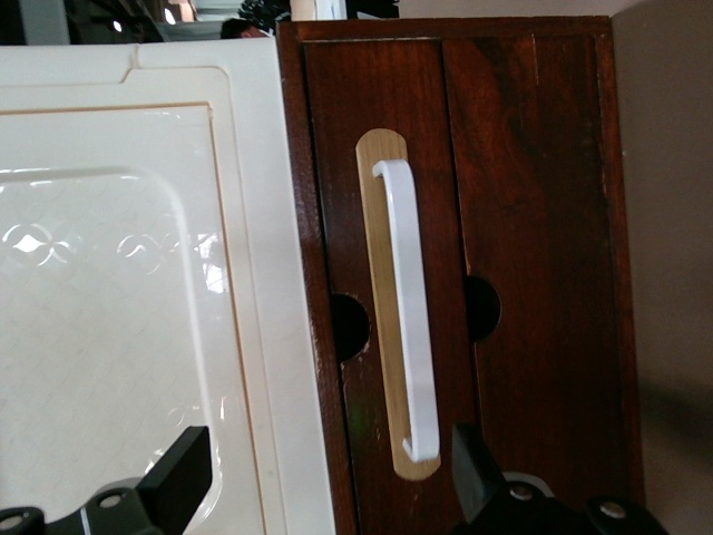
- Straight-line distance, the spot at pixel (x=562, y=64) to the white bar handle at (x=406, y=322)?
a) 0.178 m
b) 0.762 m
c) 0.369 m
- a
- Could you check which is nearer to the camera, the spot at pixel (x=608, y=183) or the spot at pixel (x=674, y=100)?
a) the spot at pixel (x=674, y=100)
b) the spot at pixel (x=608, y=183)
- a
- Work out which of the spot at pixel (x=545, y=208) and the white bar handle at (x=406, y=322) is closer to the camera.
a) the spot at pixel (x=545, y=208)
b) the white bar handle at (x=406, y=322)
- b
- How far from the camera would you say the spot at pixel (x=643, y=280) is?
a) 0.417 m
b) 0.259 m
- b
